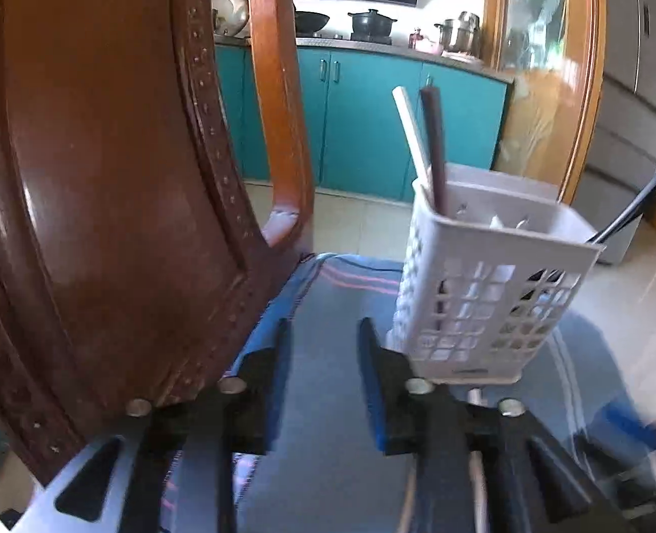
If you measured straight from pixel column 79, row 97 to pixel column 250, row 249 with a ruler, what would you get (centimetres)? around 14.3 centimetres
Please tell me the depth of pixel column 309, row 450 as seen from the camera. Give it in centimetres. around 19.2 centimetres
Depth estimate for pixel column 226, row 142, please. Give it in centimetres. around 16.0 centimetres
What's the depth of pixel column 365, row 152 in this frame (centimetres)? around 142.3 centimetres
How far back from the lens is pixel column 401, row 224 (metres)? around 1.417 metres
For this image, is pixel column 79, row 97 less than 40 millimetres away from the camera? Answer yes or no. no
